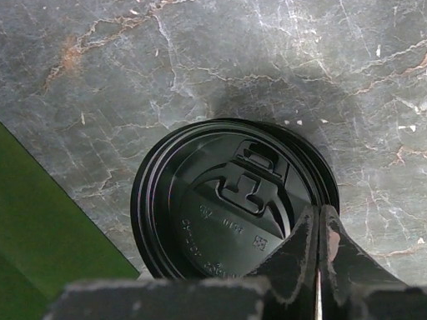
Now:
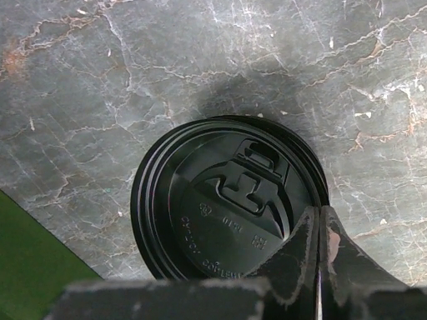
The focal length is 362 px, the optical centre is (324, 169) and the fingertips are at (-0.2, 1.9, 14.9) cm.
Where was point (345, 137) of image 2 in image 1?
[386, 150]
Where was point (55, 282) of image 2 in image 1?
[90, 270]
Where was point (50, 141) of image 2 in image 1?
[98, 135]
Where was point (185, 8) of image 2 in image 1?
[232, 11]
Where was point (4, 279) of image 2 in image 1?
[47, 264]
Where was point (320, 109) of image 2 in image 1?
[362, 119]
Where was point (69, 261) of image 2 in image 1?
[108, 251]
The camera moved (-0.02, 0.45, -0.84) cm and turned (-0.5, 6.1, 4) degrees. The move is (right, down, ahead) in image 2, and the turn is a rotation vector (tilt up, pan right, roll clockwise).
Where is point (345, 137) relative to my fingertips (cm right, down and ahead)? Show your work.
Same point in image 1: (386, 150)
Lens distortion: small
Without the rotation = (386, 150) rotated by (0.5, -6.1, -4) degrees = (345, 144)
Disparity in y = 144 - 137 = 7 px, too small to triangulate
Estimated depth: about 20.9 cm
Right of the camera = (x - centre x) * depth / focal length = (345 - 324) * 20.9 / 362 = 1.2 cm
Down from the camera = (y - centre y) * depth / focal length = (137 - 169) * 20.9 / 362 = -1.8 cm
From the fingertips = (right, down, depth) - fingertips = (1.2, -1.8, 20.9) - (-0.2, 1.9, 14.9) = (1.4, -3.7, 6.0) cm
If I closed now, would that point be between the fingertips? no
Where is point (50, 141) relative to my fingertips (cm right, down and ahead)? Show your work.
Same point in image 1: (98, 135)
Lens distortion: small
Without the rotation = (98, 135) rotated by (0.5, -6.1, -4) degrees = (38, 148)
Disparity in x = 38 - 50 = -12 px
Pixels from centre = 38 - 324 = -286 px
Depth = (focal length * move right - pixels from centre * move ahead) / disparity = (362 * (-0.02) - (-286) * (-0.84)) / (-12) = (-7.24 - 240.24) / (-12) = -247.48 / (-12) = 20.6 cm
Right of the camera: about -15.8 cm
Down from the camera: about -1.6 cm
From the fingertips = (right, down, depth) - fingertips = (-15.8, -1.6, 20.6) - (-0.2, 1.9, 14.9) = (-15.6, -3.5, 5.7) cm
If I closed now, would that point be between the fingertips? no
